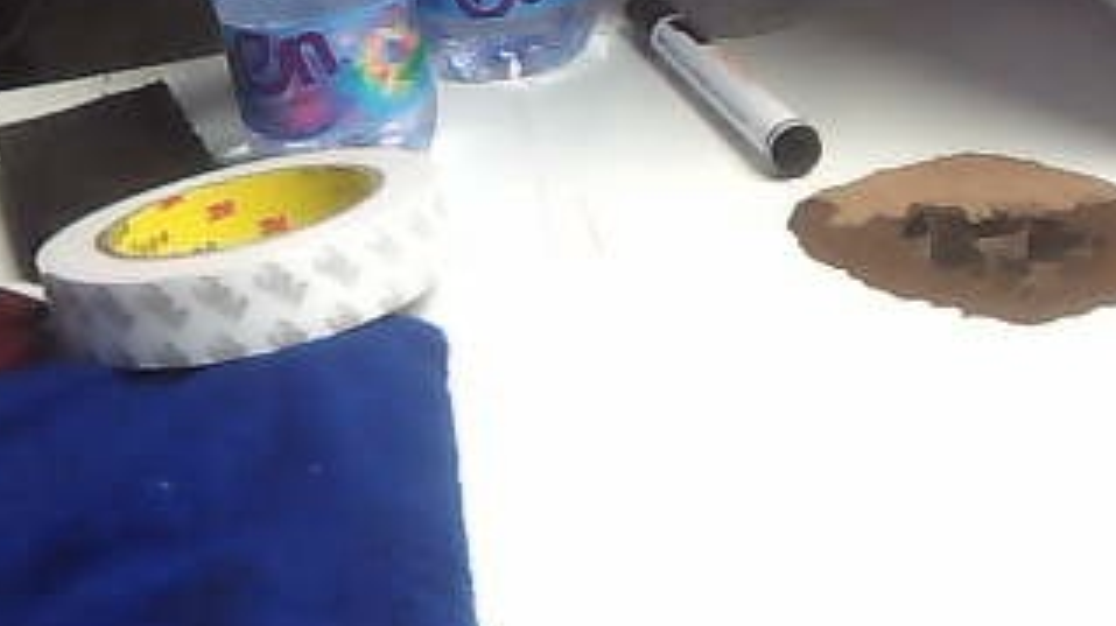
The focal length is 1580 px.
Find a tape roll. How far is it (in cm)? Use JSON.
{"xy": [253, 257], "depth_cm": 41.7}
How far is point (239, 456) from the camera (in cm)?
38.7
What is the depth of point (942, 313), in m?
0.41
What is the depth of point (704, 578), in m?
0.35
